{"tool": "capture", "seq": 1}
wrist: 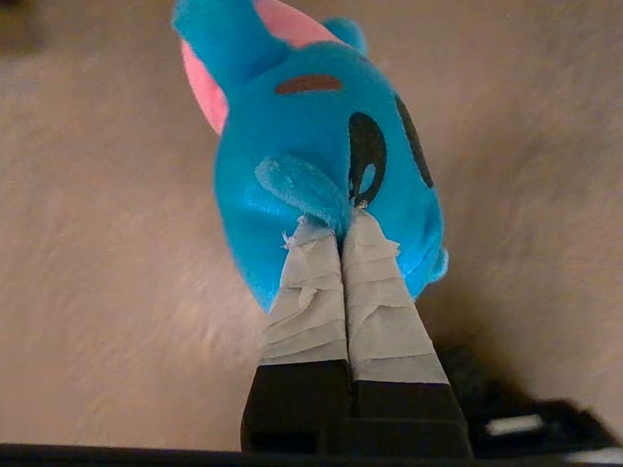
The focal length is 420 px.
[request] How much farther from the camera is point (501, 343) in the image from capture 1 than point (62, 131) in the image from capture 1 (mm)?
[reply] 266
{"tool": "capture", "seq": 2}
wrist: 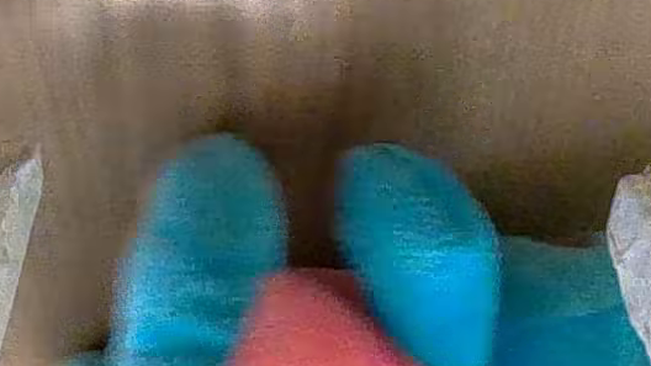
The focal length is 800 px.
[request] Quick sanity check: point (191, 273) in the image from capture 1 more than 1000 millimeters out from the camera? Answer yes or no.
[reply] no
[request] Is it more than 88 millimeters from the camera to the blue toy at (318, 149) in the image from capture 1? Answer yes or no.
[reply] yes
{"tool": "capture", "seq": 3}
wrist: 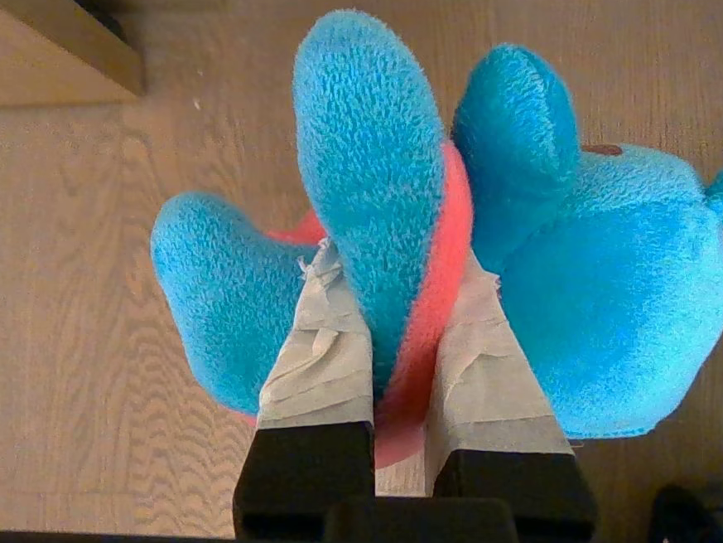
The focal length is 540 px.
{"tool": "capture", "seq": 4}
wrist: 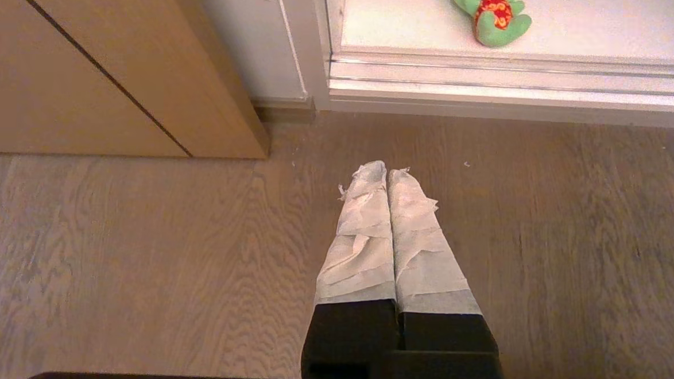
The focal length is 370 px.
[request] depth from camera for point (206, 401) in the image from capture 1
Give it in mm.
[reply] 675
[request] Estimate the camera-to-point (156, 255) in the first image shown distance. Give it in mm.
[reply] 566
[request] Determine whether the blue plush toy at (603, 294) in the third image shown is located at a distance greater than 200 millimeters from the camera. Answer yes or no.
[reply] no
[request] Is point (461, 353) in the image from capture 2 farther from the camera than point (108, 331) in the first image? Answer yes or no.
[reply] no
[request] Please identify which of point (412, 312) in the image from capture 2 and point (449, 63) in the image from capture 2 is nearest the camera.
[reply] point (412, 312) in the image from capture 2
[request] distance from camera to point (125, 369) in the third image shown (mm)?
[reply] 559
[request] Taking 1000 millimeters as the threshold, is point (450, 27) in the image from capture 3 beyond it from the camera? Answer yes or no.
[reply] no
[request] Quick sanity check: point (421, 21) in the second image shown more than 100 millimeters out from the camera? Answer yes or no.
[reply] yes
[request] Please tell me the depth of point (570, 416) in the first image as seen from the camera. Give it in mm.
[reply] 532
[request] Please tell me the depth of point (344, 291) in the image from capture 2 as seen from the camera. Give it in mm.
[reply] 152
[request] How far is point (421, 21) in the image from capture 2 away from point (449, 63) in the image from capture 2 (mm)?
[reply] 14
